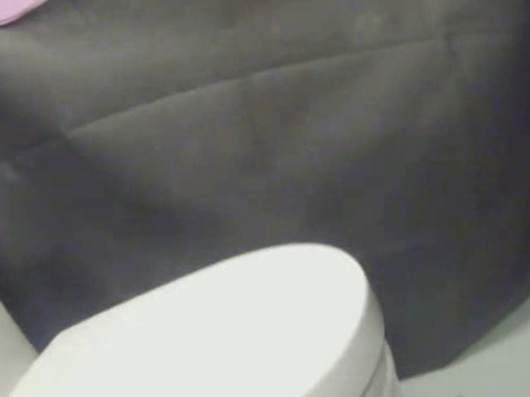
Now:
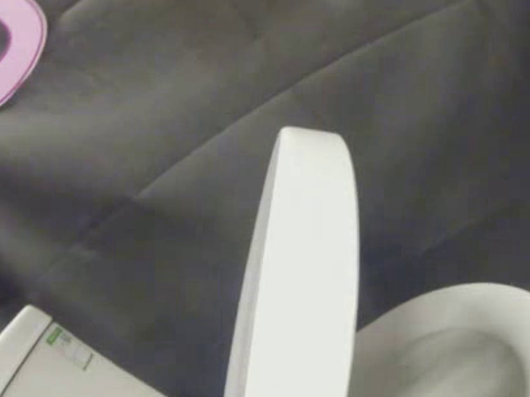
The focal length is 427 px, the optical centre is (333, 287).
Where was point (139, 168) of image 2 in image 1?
[82, 112]
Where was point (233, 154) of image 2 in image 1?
[162, 122]
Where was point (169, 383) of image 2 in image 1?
[26, 310]
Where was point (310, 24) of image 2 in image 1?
[283, 27]
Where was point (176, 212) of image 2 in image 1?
[93, 161]
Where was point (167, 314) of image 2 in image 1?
[49, 254]
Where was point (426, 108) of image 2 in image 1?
[354, 132]
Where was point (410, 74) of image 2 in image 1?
[352, 97]
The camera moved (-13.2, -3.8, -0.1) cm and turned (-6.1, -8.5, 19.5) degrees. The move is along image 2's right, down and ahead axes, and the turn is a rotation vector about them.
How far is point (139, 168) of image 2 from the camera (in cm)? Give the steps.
Match in image 1: (82, 112)
Lens distortion: too large to triangulate
Depth by eye ≈ 61.0 cm
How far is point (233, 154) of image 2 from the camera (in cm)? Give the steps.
Match in image 1: (162, 122)
Lens distortion: too large to triangulate
Depth by eye ≈ 62.4 cm
